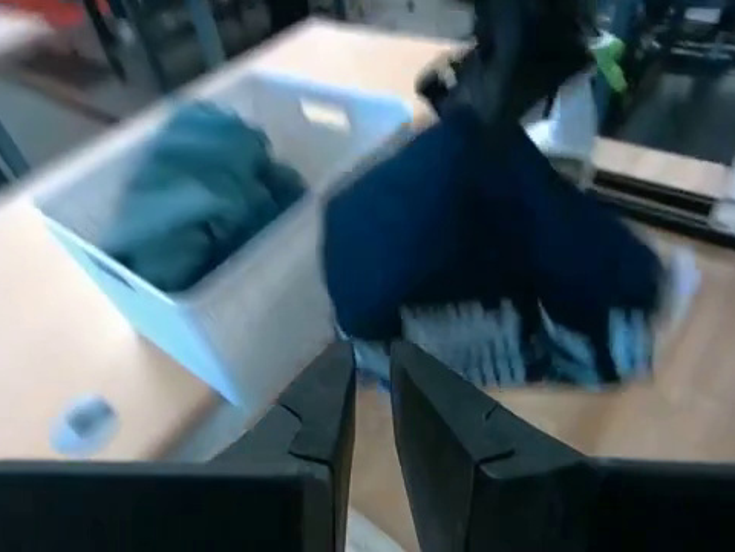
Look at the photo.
Q: distance between the surface at (31, 384) and the surface at (585, 391), in cm? 69.4 cm
Q: distance between the surface at (22, 361) and the surface at (663, 108), in cm? 252.4 cm
Q: distance between the surface at (680, 51) and the surface at (320, 31), in cm? 184.3 cm
How far does the camera sit from the surface at (663, 108), in cm? 224.5 cm
Work out how far the surface at (320, 31) is from the camera's viewpoint. Answer in cm. 140.2 cm
What depth would a depth sensor at the camera report for the surface at (31, 384), in cm? 63.0 cm
How far does the camera sit from the surface at (225, 105), in cm? 68.5 cm
hey which is further back, the surface at (22, 361) or the surface at (585, 391) The surface at (22, 361)
